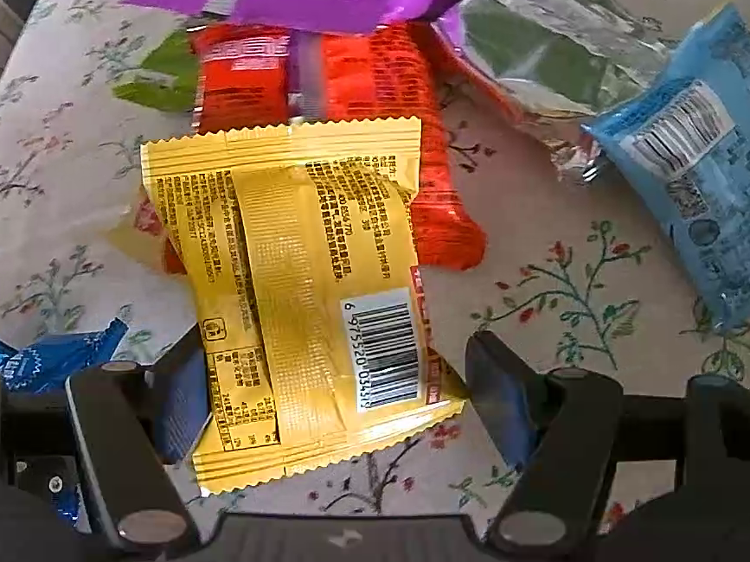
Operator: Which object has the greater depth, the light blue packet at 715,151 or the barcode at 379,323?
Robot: The light blue packet.
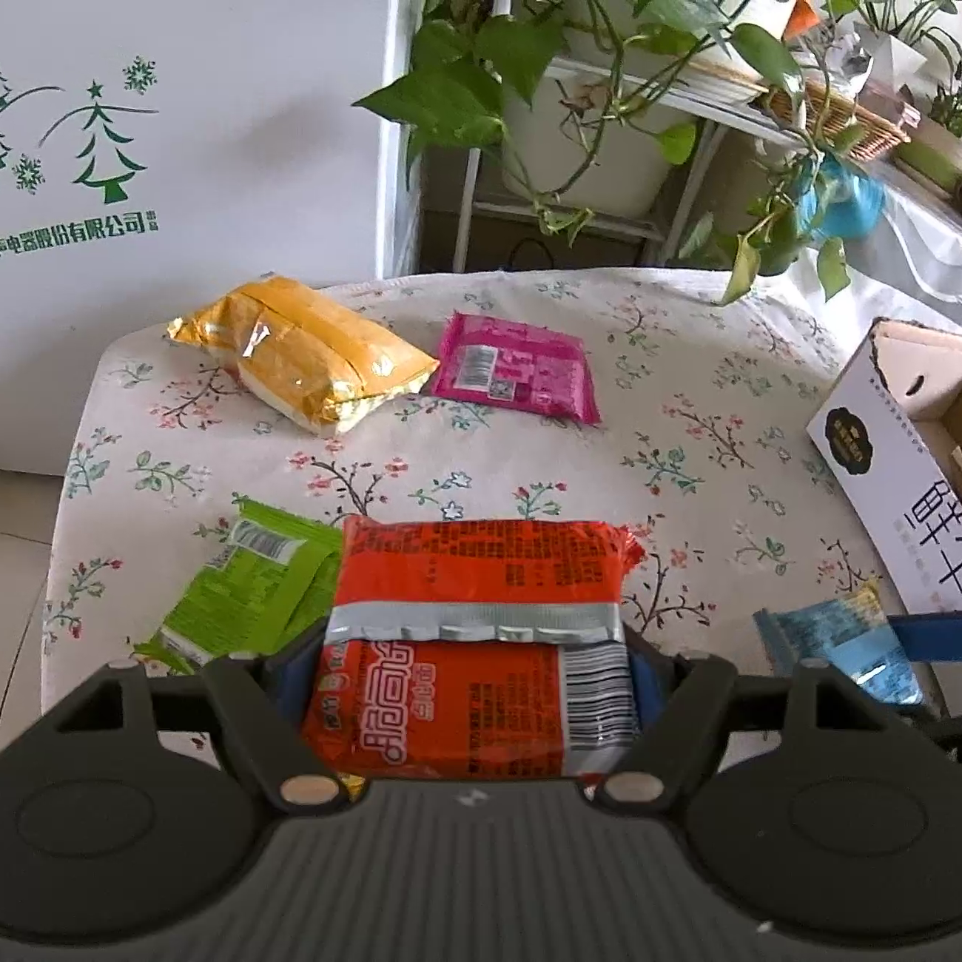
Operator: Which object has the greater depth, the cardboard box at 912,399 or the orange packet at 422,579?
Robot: The cardboard box.
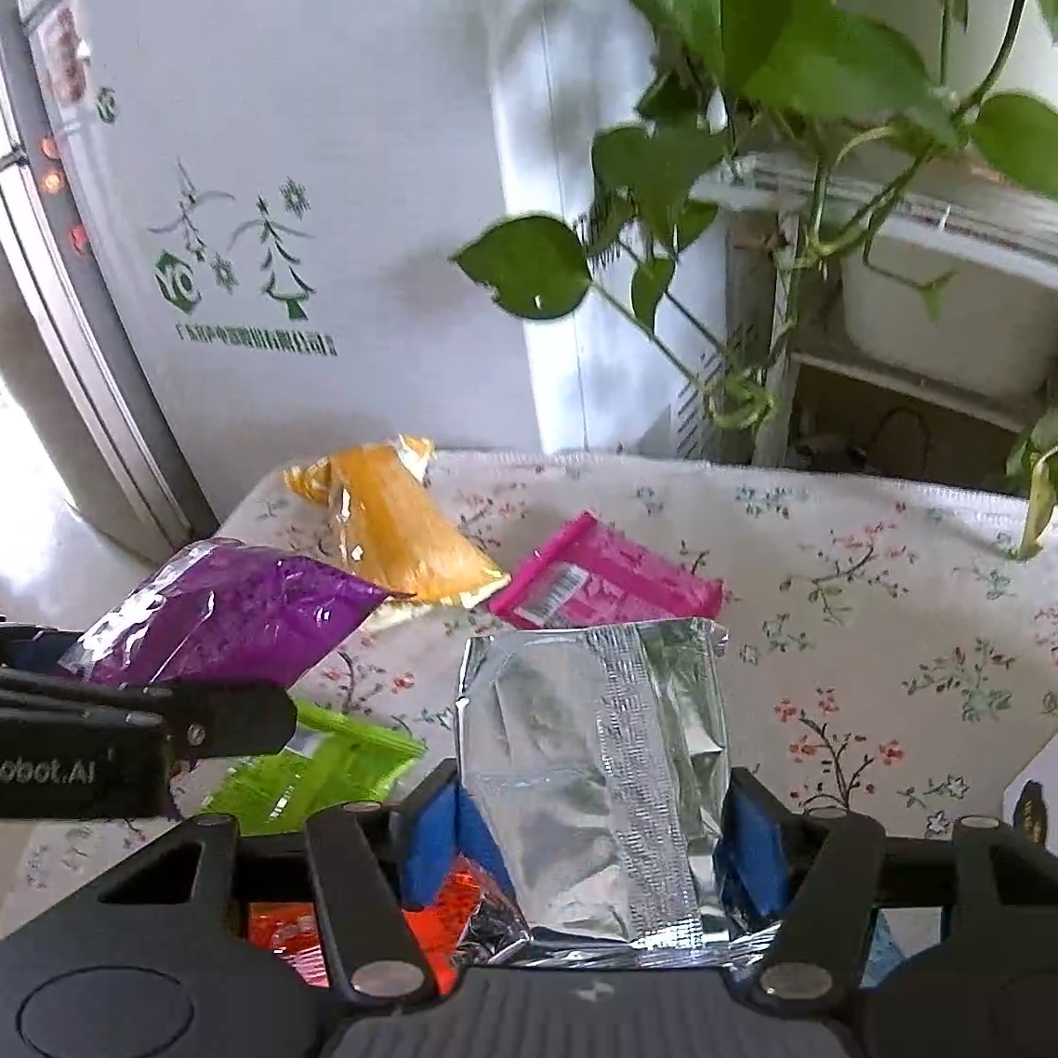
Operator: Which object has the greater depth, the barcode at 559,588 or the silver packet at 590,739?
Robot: The barcode.
